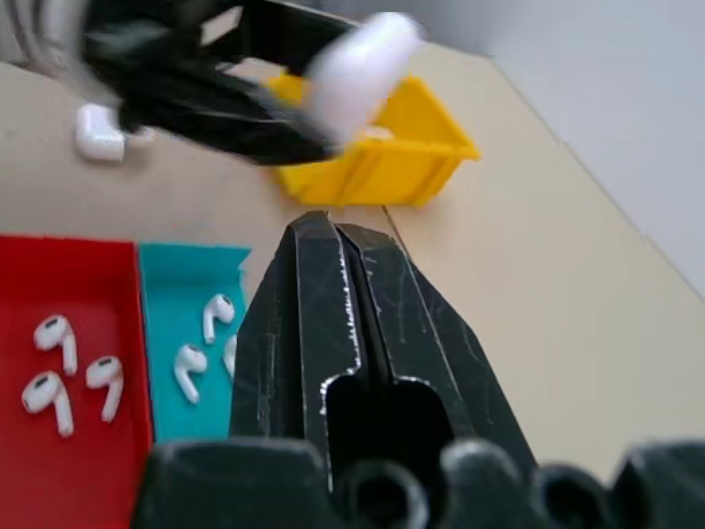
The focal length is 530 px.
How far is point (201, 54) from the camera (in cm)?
21.3
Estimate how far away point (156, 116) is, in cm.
16.9
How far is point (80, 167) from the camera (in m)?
0.37
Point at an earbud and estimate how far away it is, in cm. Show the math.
Position in the image: (105, 370)
Edge pixels: (104, 357), (104, 421)
Apparent span = 421 - 357 = 64 px
Actual span: about 3.1 cm
Depth = focal length * actual span / apparent span = 530 * 3.1 / 64 = 25.7 cm
